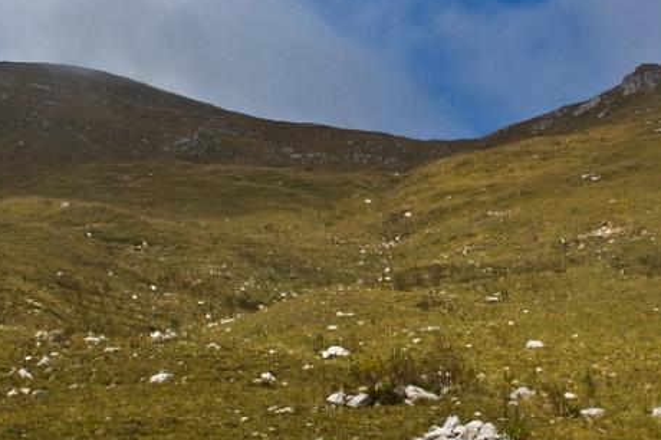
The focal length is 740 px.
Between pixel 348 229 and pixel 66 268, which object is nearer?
pixel 66 268

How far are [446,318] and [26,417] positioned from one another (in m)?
18.6

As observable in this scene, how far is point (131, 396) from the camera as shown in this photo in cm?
2212

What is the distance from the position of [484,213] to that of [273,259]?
23.1 metres

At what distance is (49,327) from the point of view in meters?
34.5

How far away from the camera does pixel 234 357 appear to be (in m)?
26.3

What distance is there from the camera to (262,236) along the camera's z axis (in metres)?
67.9

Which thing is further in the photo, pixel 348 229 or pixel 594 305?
pixel 348 229

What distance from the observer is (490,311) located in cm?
3467

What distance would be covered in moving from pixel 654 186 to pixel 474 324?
40901mm

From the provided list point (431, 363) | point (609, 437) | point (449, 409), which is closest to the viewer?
point (609, 437)

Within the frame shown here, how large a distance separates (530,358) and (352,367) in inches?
243

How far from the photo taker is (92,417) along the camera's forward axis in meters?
20.0

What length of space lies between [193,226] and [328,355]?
1768 inches

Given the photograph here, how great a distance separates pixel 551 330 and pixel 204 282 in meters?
24.5

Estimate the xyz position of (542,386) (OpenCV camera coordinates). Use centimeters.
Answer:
(631, 495, 2142)

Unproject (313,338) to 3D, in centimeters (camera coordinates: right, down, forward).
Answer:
(-60, 481, 2983)

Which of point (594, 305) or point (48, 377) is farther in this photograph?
point (594, 305)

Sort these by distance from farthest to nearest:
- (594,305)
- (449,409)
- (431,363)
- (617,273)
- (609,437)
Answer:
(617,273) > (594,305) > (431,363) > (449,409) > (609,437)

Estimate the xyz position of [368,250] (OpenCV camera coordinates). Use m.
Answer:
(3.43, 2.76, 64.13)

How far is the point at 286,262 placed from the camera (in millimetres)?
56864

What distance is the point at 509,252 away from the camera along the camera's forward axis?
5203 centimetres

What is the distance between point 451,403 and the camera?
2037 centimetres
